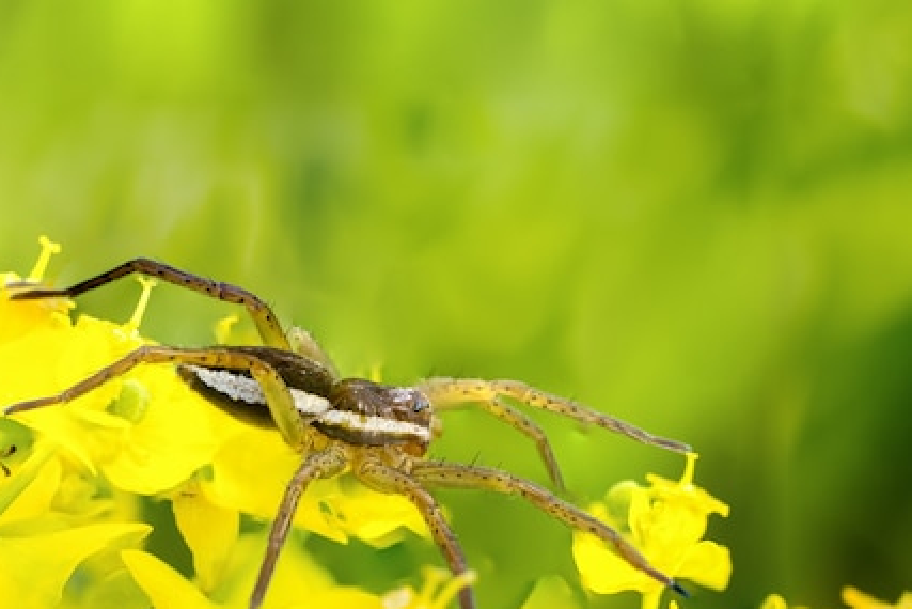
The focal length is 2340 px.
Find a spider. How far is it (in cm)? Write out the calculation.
Pixel: (357, 426)
Endpoints: (11, 298), (684, 592)
Apparent size = sqrt((684 - 11)**2 + (592 - 298)**2) = 734 px
Actual size ~ 3.2 cm
Distance = focal length * actual size / apparent size = 2340 * 3.2 / 734 = 10.2 cm
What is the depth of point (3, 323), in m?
0.093
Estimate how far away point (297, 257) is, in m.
0.115
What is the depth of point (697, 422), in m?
0.113
